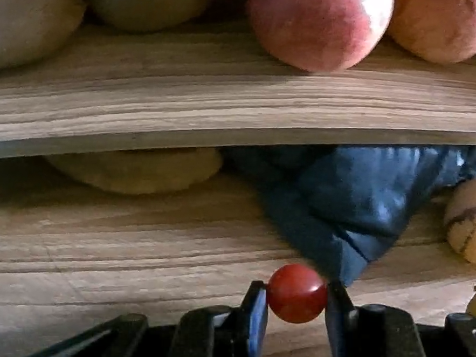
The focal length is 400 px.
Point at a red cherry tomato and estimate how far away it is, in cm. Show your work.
Location: (296, 292)
Edges: (296, 264), (296, 323)
Span in the image = 323 - 264 = 59 px
Physical span ≈ 2.1 cm
Depth = focal length * physical span / span in the image = 400 * 2.1 / 59 = 14.2 cm
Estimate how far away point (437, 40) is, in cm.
18.1
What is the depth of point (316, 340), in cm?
18.6
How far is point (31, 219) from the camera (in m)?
0.181
